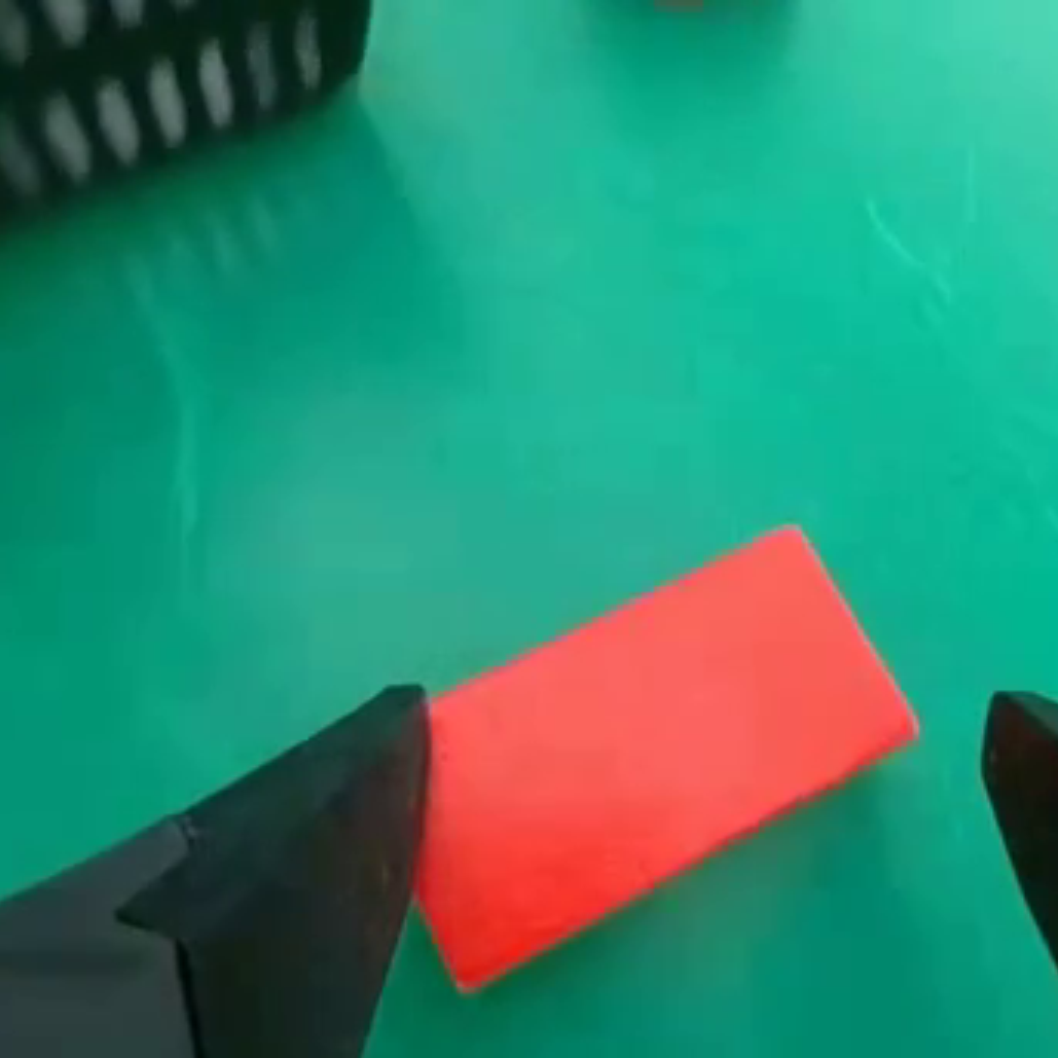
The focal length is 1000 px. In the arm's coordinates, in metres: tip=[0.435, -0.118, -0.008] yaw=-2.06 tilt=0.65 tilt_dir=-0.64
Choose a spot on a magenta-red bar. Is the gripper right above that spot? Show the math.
Magenta-red bar: pixel (652, 751)
Going straight down, the gripper lands at: (704, 731)
Gap right in the image ≈ -0.007 m
Gap up in the image ≈ -0.002 m
Image right, in the arm's axes = (cos(yaw), sin(yaw)) = (cos(-2.06), sin(-2.06)) = (-0.470, -0.883)
Image up, in the arm's axes = (-sin(yaw), cos(yaw)) = (0.883, -0.470)
Move = gap right × image right + gap up × image up = -0.007 × (-0.470, -0.883) + (-0.002) × (0.883, -0.470) = (0.002, 0.007) m
Target = tip + move = (0.435, -0.118) + (0.002, 0.007) = (0.437, -0.111) m
Length of the move = √(0.002² + 0.007²) = 0.007 m
Lined up (within 0.02 m)? 0.007 < 0.02, so yes
